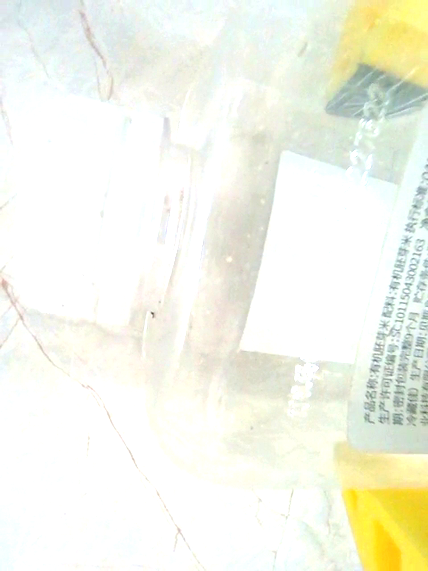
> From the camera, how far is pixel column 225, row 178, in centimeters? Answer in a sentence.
From where the picture was taken, pixel column 225, row 178 is about 9.3 cm away.
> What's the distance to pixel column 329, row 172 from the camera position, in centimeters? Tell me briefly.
The camera depth at pixel column 329, row 172 is 9.0 cm.
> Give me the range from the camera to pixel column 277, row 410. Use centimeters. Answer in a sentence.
Relative to the camera, pixel column 277, row 410 sits at a depth of 10.4 cm.
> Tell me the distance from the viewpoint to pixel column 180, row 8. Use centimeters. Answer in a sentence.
The camera's distance to pixel column 180, row 8 comes out to 9.0 cm.
